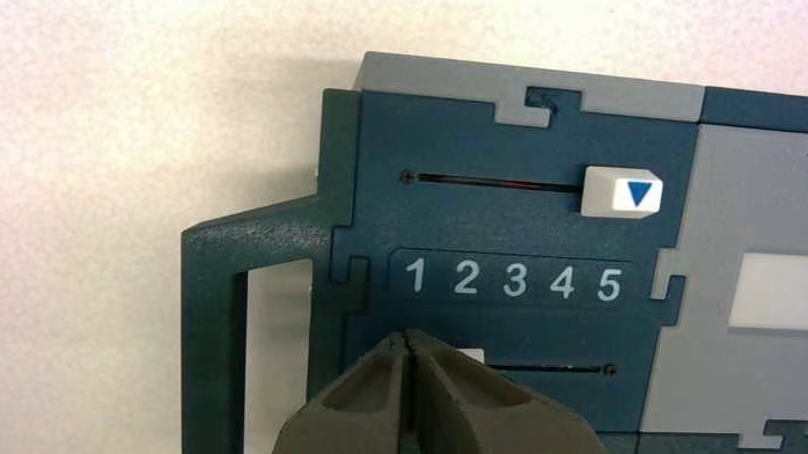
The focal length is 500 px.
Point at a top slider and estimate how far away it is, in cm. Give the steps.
Position in the image: (622, 193)
Edge pixels: (620, 216), (623, 168)
Size in pixels = √((623 − 620)² + (216 − 168)²) = 48 px
True size ≈ 1.3 cm
Distance from the camera = focal length × true size / size in pixels = 500 × 1.3 / 48 = 13.5 cm
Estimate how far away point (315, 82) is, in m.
0.216
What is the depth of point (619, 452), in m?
0.165
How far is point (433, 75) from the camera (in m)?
0.136
